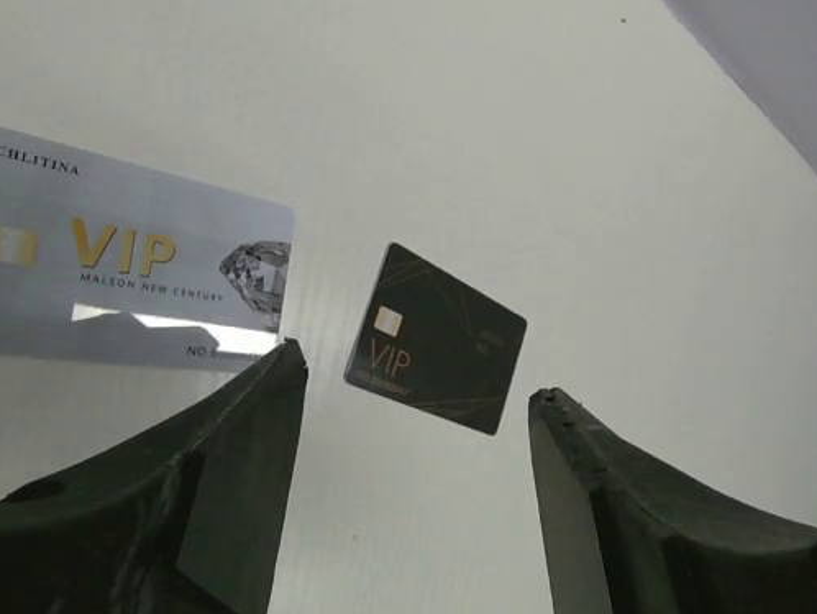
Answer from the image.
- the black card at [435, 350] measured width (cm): 5.0
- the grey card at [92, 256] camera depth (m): 0.158
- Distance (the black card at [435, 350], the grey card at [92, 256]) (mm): 121
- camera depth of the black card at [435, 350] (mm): 242
